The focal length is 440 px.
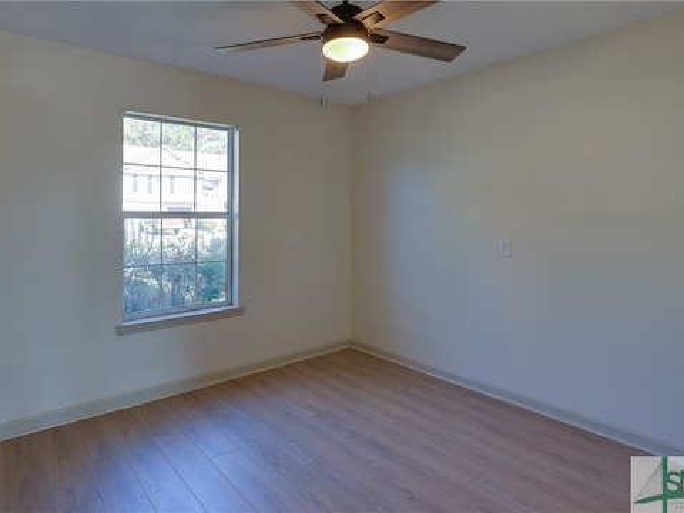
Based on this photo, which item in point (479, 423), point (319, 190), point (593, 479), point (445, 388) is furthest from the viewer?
point (319, 190)

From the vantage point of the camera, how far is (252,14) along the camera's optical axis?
7.53 ft

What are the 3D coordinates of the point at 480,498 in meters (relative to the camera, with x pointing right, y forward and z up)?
(0.66, 2.16, -1.16)

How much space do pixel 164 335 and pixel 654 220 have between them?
127 inches

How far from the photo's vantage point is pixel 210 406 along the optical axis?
303 cm

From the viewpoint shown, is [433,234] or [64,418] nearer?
[64,418]

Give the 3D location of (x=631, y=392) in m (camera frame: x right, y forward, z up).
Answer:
(1.70, 2.73, -0.80)

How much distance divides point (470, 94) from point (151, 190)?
2.48 m

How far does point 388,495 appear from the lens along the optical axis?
2.15 meters

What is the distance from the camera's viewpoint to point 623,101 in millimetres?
2698

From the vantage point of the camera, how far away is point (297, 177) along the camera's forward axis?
3.94 meters

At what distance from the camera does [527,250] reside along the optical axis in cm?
316

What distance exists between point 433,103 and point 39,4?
9.00ft

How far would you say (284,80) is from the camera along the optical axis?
3460 mm

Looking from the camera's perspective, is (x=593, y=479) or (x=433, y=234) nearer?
(x=593, y=479)

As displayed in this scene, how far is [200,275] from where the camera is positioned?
11.2 feet

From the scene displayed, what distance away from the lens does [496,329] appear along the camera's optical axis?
11.0 feet

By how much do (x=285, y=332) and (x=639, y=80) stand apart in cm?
307

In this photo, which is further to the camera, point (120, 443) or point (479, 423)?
point (479, 423)

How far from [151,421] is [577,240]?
298 centimetres

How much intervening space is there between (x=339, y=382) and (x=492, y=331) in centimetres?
124

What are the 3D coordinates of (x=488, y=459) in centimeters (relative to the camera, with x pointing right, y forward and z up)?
(80, 250, -112)

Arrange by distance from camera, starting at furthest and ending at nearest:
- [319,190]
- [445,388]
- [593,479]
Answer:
[319,190]
[445,388]
[593,479]
